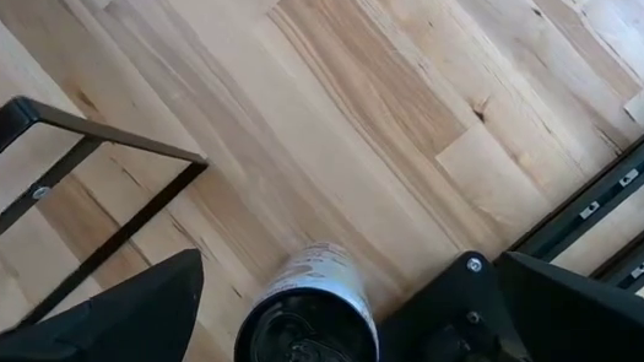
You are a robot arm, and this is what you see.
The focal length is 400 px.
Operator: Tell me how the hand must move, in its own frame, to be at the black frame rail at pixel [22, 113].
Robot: left 107 mm, up 37 mm, forward 32 mm
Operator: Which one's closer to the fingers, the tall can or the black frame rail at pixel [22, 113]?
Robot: tall can
